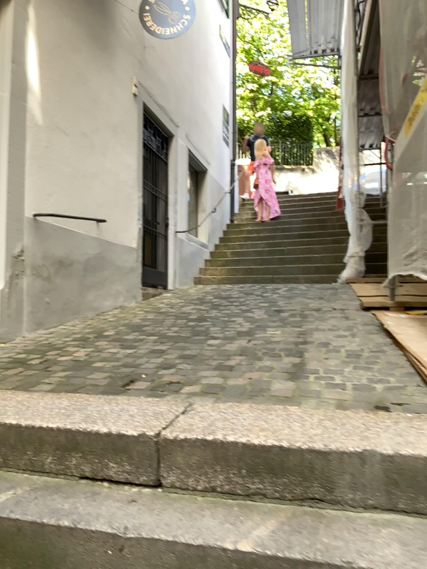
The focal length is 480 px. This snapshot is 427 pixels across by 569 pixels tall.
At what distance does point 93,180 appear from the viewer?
14.2 ft

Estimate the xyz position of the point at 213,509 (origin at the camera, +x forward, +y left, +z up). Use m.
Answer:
(1.32, 0.00, -0.62)

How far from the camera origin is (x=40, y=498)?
1418 millimetres

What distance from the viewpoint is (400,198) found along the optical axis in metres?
3.48

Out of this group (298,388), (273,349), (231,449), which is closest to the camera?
(231,449)

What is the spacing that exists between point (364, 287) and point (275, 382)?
3.27 metres

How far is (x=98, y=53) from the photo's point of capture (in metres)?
4.44

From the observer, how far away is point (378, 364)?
7.28 feet

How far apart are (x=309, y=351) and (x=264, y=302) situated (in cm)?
207

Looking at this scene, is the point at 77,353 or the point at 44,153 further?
the point at 44,153

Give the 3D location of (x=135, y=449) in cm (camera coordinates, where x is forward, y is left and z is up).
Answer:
(148, 24, -52)

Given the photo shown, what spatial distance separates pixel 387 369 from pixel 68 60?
139 inches

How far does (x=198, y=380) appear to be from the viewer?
2107 mm

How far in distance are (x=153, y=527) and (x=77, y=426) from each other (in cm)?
47

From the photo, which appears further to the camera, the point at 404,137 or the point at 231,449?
the point at 404,137

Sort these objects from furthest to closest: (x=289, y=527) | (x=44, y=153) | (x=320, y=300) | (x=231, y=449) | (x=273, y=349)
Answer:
(x=320, y=300) → (x=44, y=153) → (x=273, y=349) → (x=231, y=449) → (x=289, y=527)

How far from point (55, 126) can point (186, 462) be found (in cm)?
316

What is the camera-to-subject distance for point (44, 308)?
3.63 meters

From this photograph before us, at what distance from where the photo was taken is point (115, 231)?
4.72 meters

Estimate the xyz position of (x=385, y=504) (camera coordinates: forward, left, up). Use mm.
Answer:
(1294, -461, -600)

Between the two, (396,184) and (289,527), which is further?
(396,184)

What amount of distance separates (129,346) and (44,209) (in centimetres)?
143

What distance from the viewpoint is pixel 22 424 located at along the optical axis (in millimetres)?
1639
